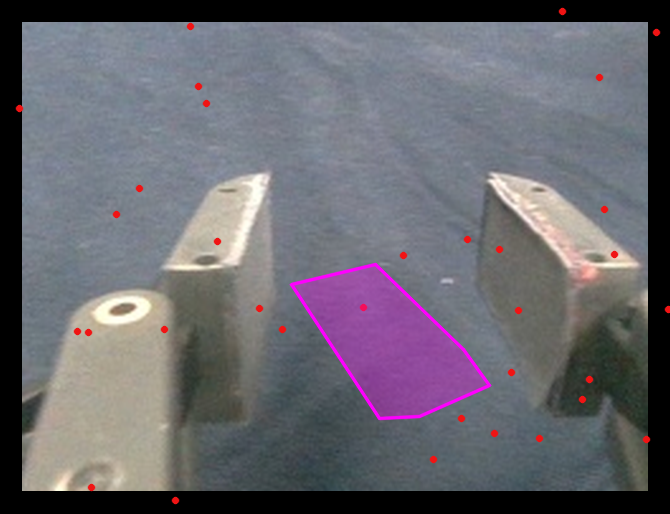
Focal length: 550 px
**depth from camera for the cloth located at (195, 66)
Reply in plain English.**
The cloth located at (195, 66) sits about 218 millimetres away.

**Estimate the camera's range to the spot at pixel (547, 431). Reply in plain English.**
That's 140 millimetres.

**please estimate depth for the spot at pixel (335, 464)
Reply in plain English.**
The spot at pixel (335, 464) sits about 130 millimetres away.

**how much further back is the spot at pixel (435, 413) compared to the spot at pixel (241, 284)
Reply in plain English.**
Around 56 millimetres, I think.

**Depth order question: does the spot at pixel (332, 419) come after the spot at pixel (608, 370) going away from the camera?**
yes

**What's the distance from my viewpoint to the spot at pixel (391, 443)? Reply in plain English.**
It's 134 millimetres away.

